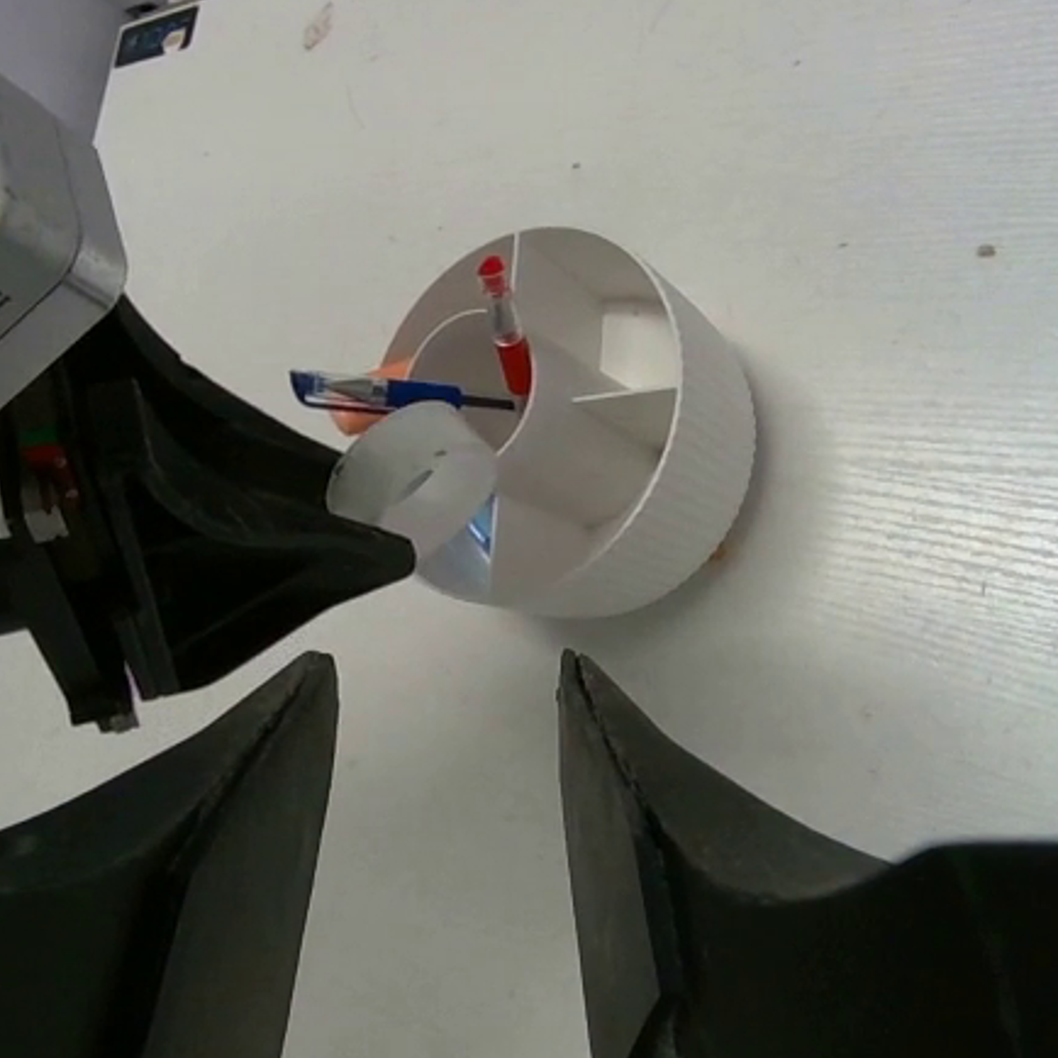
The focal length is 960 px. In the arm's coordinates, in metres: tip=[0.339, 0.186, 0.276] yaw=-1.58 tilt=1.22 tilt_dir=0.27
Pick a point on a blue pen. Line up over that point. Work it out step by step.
Blue pen: pixel (342, 393)
Spot straight below the gripper: (893, 754)
Gap right in the image ≈ -0.139 m
Gap up in the image ≈ 0.126 m
Image right, in the arm's axes = (cos(yaw), sin(yaw)) = (cos(-1.58), sin(-1.58)) = (-0.009, -1.000)
Image up, in the arm's axes = (-sin(yaw), cos(yaw)) = (1.000, -0.009)
Move = gap right × image right + gap up × image up = -0.139 × (-0.009, -1.000) + 0.126 × (1.000, -0.009) = (0.127, 0.138) m
Goal = tip + move = (0.339, 0.186) + (0.127, 0.138) = (0.466, 0.324) m
Distance to move = √(0.127² + 0.138²) = 0.188 m
Lined up before the move (within 0.02 m)? 0.188 ≥ 0.02, so no
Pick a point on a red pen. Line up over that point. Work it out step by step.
Red pen: pixel (510, 340)
Spot straight below the gripper: (893, 754)
Gap right in the image ≈ -0.075 m
Gap up in the image ≈ 0.133 m
Image right, in the arm's axes = (cos(yaw), sin(yaw)) = (cos(-1.58), sin(-1.58)) = (-0.009, -1.000)
Image up, in the arm's axes = (-sin(yaw), cos(yaw)) = (1.000, -0.009)
Move = gap right × image right + gap up × image up = -0.075 × (-0.009, -1.000) + 0.133 × (1.000, -0.009) = (0.134, 0.074) m
Goal = tip + move = (0.339, 0.186) + (0.134, 0.074) = (0.473, 0.260) m
Distance to move = √(0.134² + 0.074²) = 0.153 m
Lined up before the move (within 0.02 m)? 0.153 ≥ 0.02, so no
